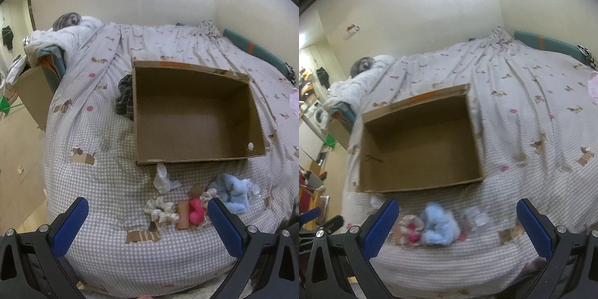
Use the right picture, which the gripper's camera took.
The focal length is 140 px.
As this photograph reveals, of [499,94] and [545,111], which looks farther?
[499,94]

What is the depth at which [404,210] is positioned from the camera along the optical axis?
30.5 centimetres

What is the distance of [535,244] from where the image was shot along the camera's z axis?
6.2 cm

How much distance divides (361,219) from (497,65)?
3.219ft

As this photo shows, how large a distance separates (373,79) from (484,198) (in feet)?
3.287

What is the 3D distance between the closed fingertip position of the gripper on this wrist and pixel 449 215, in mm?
141

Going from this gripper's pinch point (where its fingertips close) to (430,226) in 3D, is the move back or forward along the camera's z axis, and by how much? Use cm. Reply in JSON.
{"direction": "forward", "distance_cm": 11.9}

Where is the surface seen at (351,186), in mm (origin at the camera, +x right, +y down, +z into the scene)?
(-353, 124, 408)

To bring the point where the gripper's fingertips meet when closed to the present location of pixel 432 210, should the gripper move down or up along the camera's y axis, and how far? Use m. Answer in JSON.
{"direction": "down", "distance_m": 0.065}

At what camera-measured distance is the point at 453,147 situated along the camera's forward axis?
1.205 feet

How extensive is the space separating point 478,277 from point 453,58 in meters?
1.272

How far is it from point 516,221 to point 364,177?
14.03 inches

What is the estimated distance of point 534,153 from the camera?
0.295 metres

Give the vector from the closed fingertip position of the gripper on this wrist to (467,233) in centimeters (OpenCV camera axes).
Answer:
(2.4, 12.0, 11.6)

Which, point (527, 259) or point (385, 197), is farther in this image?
point (385, 197)

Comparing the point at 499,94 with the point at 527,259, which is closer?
the point at 527,259

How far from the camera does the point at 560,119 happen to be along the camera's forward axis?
33.2 centimetres

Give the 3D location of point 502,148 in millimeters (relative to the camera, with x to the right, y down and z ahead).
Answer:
(140, -3, 355)

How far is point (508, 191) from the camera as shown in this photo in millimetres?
259

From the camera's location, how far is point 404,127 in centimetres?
39.4

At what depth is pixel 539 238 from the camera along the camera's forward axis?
5.9cm

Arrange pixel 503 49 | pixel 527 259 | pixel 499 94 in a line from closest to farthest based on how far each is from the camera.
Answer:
pixel 527 259, pixel 499 94, pixel 503 49

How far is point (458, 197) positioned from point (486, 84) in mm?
515

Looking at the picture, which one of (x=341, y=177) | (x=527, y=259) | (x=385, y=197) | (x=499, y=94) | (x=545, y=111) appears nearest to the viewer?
(x=527, y=259)

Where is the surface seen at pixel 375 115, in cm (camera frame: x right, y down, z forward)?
(-23.3, -10.9, 40.1)

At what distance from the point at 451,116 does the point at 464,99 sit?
3.02 inches

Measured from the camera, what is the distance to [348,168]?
1.631 ft
